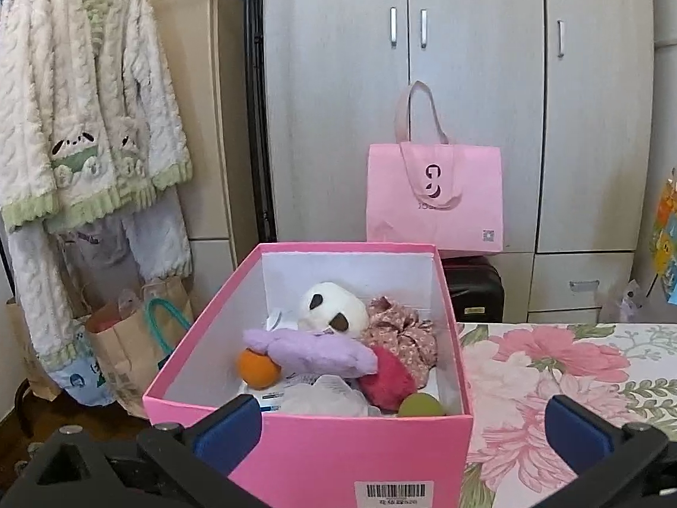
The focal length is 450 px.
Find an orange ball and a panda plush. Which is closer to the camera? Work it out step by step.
Orange ball: pixel (257, 369), depth ≈ 38.3 cm
Panda plush: pixel (331, 306), depth ≈ 45.0 cm
Depths: 38.3 < 45.0
Closer to the camera: orange ball
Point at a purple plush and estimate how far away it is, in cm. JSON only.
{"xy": [316, 348], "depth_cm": 35.2}
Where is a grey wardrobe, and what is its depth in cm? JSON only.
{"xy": [471, 78], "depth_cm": 98.9}
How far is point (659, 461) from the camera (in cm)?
7.8
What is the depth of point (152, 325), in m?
1.00
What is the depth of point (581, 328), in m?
0.54
